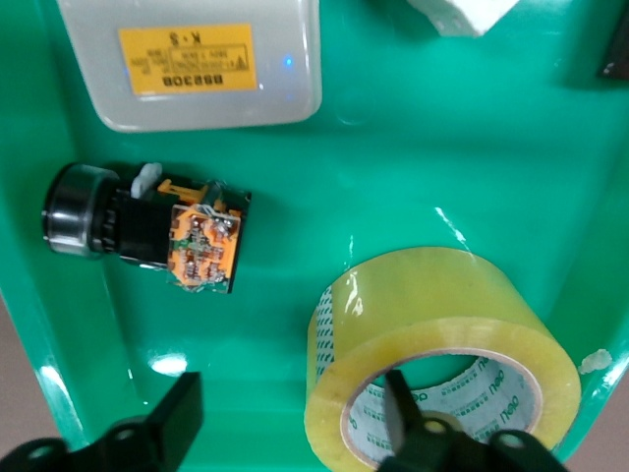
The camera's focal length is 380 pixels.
Q: Sorting detections by x ascending, would the grey switch box at (196,58) come before or after an object sitting exactly at the image centre?
A: Before.
Q: If a left-to-right scan line sweeps across the photo, does it pass the gripper before or after the tape?
A: Before.
